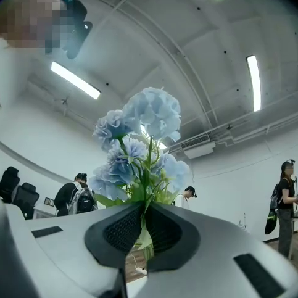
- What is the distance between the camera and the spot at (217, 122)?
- about 2525mm
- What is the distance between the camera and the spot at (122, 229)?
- about 66mm
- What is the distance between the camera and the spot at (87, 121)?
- about 2511mm
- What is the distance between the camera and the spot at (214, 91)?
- about 1976mm
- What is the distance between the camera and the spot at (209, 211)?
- about 2186mm
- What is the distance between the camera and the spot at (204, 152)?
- about 2862mm
